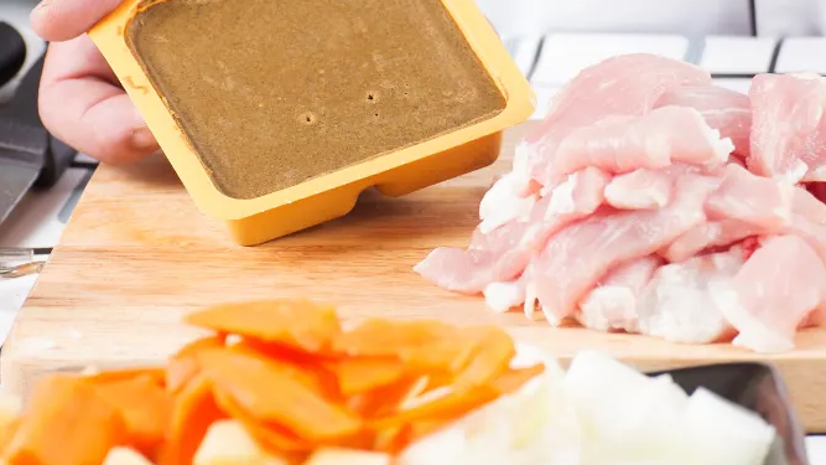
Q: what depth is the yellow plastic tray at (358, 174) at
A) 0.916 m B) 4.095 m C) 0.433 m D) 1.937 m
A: A
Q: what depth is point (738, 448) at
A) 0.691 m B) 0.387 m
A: A
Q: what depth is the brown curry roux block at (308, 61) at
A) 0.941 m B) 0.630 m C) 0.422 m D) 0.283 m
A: A
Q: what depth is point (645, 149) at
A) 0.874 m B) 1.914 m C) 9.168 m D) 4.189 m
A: A
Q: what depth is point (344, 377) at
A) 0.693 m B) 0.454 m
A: A
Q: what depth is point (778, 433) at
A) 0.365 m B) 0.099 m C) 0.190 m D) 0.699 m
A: D
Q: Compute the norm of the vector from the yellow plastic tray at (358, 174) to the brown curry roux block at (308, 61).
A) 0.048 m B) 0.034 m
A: A
